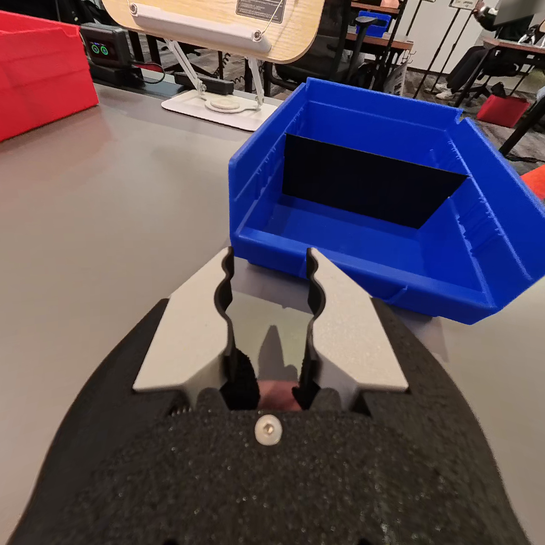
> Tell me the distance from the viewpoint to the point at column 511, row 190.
~7.1 inches
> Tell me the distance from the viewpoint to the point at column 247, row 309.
~7.8 inches
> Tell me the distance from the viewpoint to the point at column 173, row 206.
~10.9 inches
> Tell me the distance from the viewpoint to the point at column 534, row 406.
~6.8 inches
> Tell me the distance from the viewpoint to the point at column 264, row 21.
~13.0 inches
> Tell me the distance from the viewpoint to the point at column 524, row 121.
~75.1 inches
